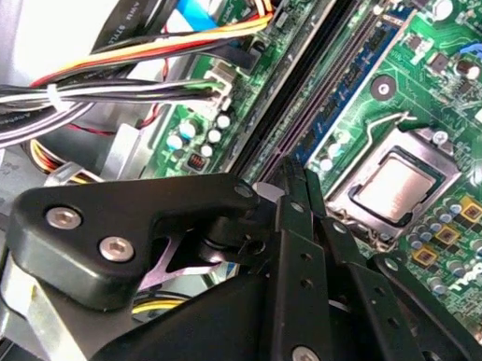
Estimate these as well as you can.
Q: Starting at the middle of the photo, does the path to the processor socket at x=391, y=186 head towards or away from the right border?
A: towards
Q: If you stood in front of the camera, facing it, which way, right or left, would you turn your head to look straight at the processor socket?
A: left
